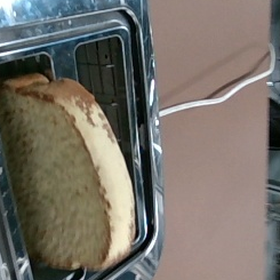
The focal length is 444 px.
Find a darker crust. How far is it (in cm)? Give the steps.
Pixel: (62, 174)
Endpoints: (47, 76), (91, 270)
Size in the image = √((91 − 47)² + (270 − 76)²) = 199 px
True size ≈ 10.2 cm
Distance = focal length × true size / size in the image = 444 × 10.2 / 199 = 22.8 cm
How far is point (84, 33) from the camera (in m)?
0.229
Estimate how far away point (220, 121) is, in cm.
69.9
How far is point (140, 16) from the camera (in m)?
0.260
